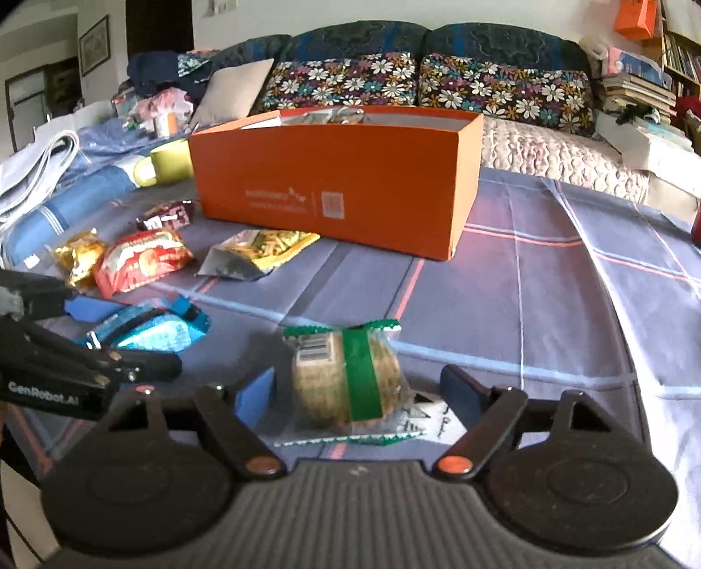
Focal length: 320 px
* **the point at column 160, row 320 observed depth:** 0.17 m.
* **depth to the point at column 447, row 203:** 0.22 m.
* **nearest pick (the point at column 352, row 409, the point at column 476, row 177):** The point at column 352, row 409.
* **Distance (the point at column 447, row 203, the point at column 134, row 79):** 1.96 m.
